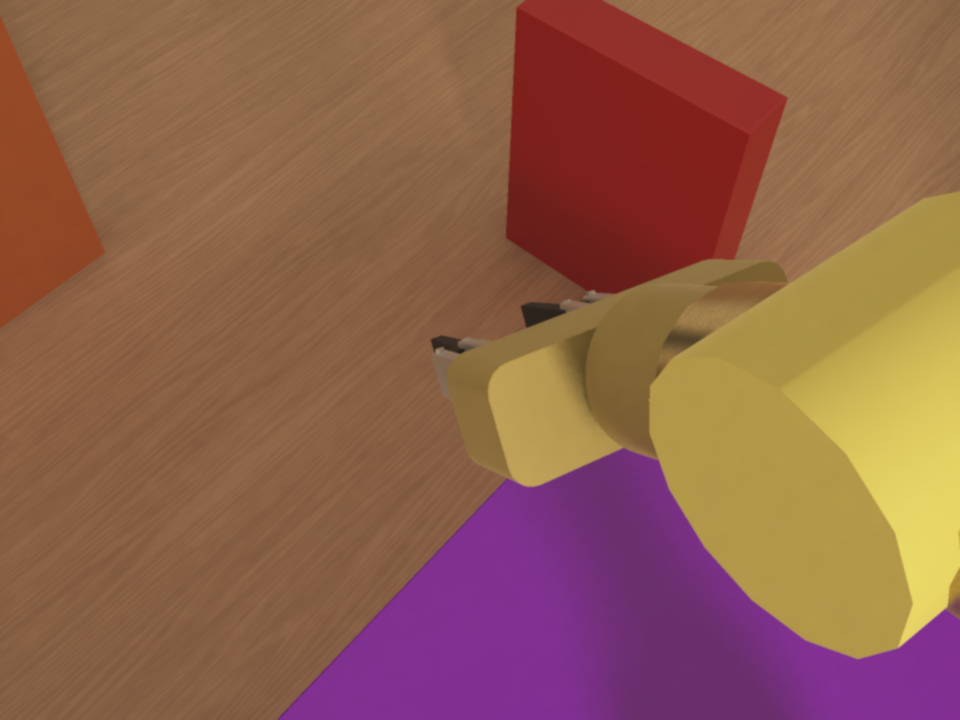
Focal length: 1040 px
Tell me the distance from the camera to point (x=3, y=423). Report lengths in centimeters.
172 cm
What is the range offset of point (x=910, y=197) behind point (x=703, y=486)? Report lengths in centimeters.
171 cm
Can you estimate how far point (x=848, y=446) is from point (x=910, y=197)? Report lengths in centimeters.
196 cm
What's the distance to point (x=817, y=284) from the camera position? Report lengths in centimeters.
29 cm
At what distance from the camera does point (x=276, y=583) appear? Report lengths in centimeters.
157 cm
Point (x=848, y=446) or point (x=552, y=482), which one's closer?
point (x=848, y=446)
What's the distance between point (x=552, y=482) and point (x=3, y=423)? Report lengths in centimeters.
115 cm
How much distance lies between point (x=817, y=284) and point (x=276, y=583), point to point? Report lengths in centimeters.
138 cm
